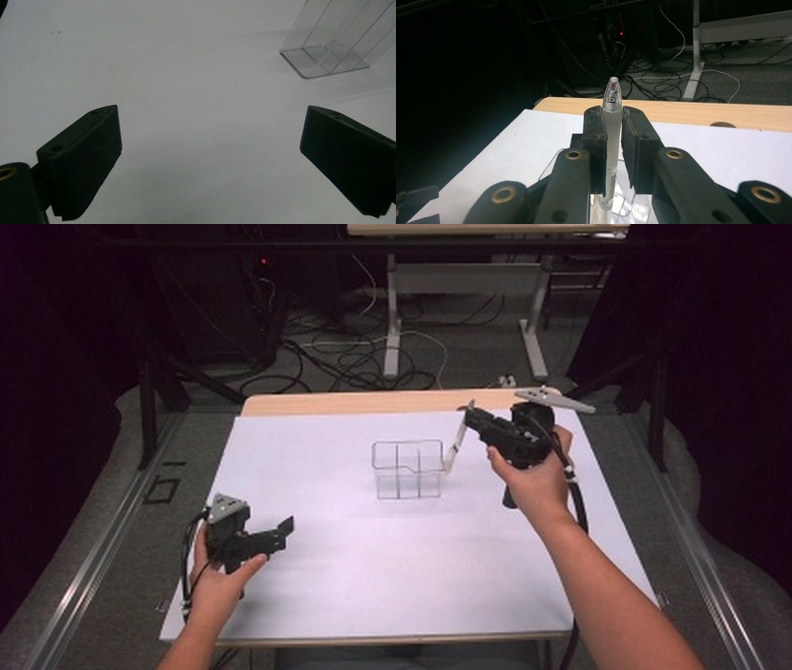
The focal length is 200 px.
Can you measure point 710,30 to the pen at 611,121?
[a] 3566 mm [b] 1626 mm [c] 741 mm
[b]

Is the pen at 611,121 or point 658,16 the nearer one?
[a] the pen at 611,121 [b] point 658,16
[a]

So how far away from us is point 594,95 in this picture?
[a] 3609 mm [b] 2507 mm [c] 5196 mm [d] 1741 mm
[d]

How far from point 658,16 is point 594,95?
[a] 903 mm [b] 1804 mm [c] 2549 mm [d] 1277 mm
[a]

